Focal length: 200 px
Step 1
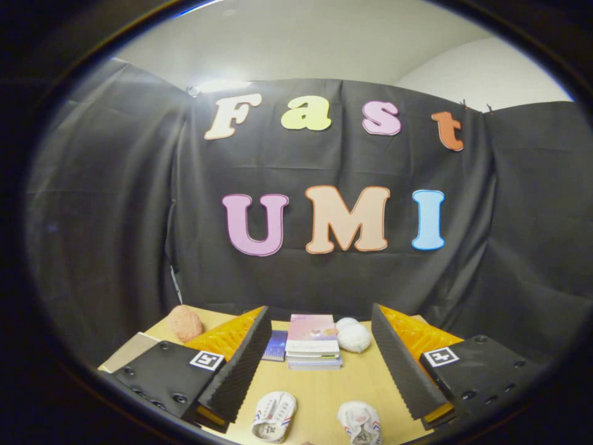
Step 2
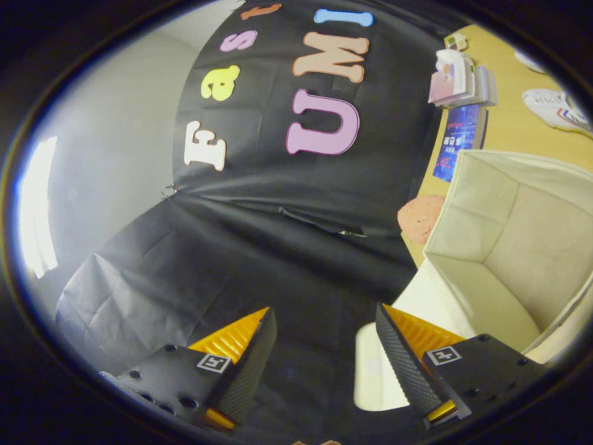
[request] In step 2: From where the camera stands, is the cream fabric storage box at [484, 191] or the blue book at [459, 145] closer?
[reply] Looks like the cream fabric storage box.
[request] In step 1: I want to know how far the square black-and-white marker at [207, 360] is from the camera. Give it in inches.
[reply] It's about 2.5 inches away.
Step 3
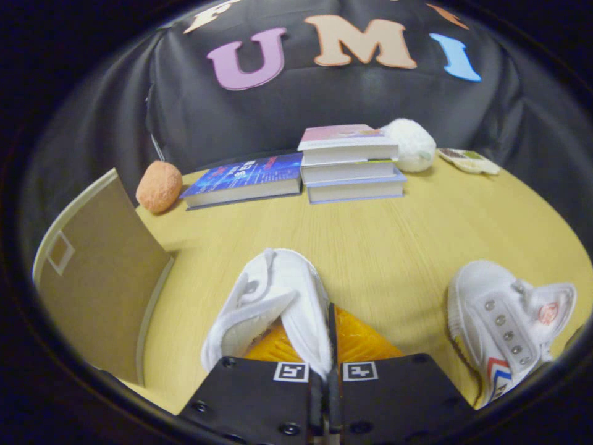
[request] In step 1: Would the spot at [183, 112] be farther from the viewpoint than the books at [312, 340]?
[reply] yes
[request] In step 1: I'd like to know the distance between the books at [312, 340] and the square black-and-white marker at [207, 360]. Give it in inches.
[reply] Roughly 23.1 inches.
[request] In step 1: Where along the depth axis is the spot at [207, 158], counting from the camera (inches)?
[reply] 36.1 inches, roughly.
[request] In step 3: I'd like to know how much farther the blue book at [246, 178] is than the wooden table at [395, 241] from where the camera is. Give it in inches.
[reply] My estimate is 6.8 inches.
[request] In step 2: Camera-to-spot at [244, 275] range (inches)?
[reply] It's about 30.1 inches away.
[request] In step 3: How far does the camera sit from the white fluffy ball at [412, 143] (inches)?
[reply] Approximately 12.9 inches.
